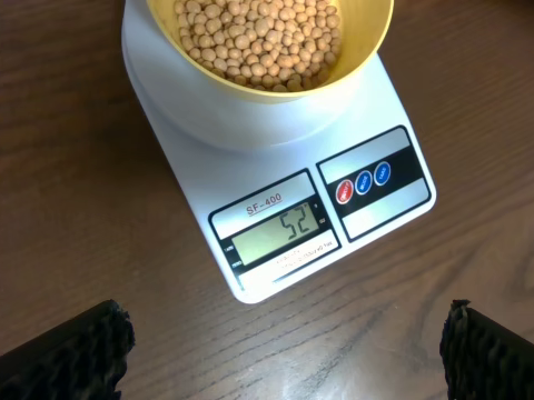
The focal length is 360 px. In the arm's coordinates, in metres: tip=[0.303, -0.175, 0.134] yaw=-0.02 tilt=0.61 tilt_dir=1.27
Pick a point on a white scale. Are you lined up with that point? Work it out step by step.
White scale: at (304, 177)
Where the gripper would land if it went straight down: (248, 282)
Gap right in the image: about 0.033 m
Gap up in the image: about 0.065 m
Image right, in the arm's axes = (cos(yaw), sin(yaw)) = (cos(-0.02), sin(-0.02)) = (1.000, -0.020)
Image up, in the arm's axes = (-sin(yaw), cos(yaw)) = (0.020, 1.000)
Move = gap right * image right + gap up * image up = 0.033 * (1.000, -0.020) + 0.065 * (0.020, 1.000) = (0.034, 0.064) m
New position = tip + move = (0.303, -0.175) + (0.034, 0.064) = (0.337, -0.111) m
Length of the move = sqrt(0.034^2 + 0.064^2) = 0.072 m
Lined up (within 0.02 m)? 0.072 >= 0.02, so no
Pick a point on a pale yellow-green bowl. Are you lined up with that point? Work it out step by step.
Pale yellow-green bowl: at (361, 38)
Where the gripper would land if it went straight down: (248, 282)
Gap right in the image: about 0.052 m
Gap up in the image: about 0.133 m
Image right, in the arm's axes = (cos(yaw), sin(yaw)) = (cos(-0.02), sin(-0.02)) = (1.000, -0.020)
Image up, in the arm's axes = (-sin(yaw), cos(yaw)) = (0.020, 1.000)
Move = gap right * image right + gap up * image up = 0.052 * (1.000, -0.020) + 0.133 * (0.020, 1.000) = (0.055, 0.132) m
New position = tip + move = (0.303, -0.175) + (0.055, 0.132) = (0.358, -0.043) m
Length of the move = sqrt(0.055^2 + 0.132^2) = 0.143 m
Lined up (within 0.02 m)? 0.143 >= 0.02, so no
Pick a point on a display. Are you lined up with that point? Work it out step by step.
Display: at (294, 222)
Where the gripper would land if it went straight down: (248, 282)
Gap right in the image: about 0.027 m
Gap up in the image: about 0.037 m
Image right, in the arm's axes = (cos(yaw), sin(yaw)) = (cos(-0.02), sin(-0.02)) = (1.000, -0.020)
Image up, in the arm's axes = (-sin(yaw), cos(yaw)) = (0.020, 1.000)
Move = gap right * image right + gap up * image up = 0.027 * (1.000, -0.020) + 0.037 * (0.020, 1.000) = (0.028, 0.036) m
New position = tip + move = (0.303, -0.175) + (0.028, 0.036) = (0.331, -0.139) m
Length of the move = sqrt(0.028^2 + 0.036^2) = 0.046 m
Lined up (within 0.02 m)? 0.046 >= 0.02, so no
